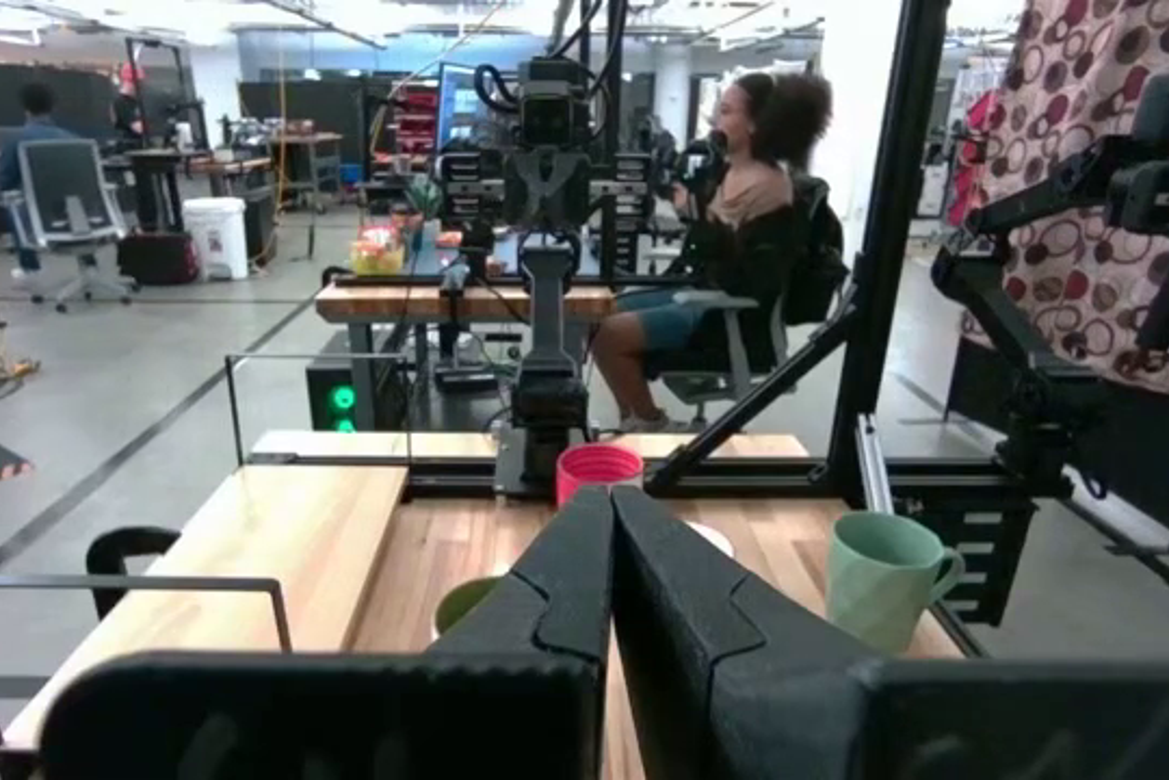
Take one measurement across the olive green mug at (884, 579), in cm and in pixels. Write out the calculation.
True size: about 9.0 cm
Edge pixels: (832, 539), (923, 609)
Size in pixels = sqrt((923 - 832)^2 + (609 - 539)^2) = 115 px
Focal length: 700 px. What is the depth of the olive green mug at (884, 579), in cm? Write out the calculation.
Distance from the camera = focal length * true size / size in pixels = 700 * 9.0 / 115 = 54.8 cm
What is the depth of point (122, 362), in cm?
364.3
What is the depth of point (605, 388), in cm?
257.5
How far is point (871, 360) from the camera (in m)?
0.775
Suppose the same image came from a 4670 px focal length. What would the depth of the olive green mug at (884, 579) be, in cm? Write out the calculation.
Distance from the camera = focal length * true size / size in pixels = 4670 * 9.0 / 115 = 365.5 cm
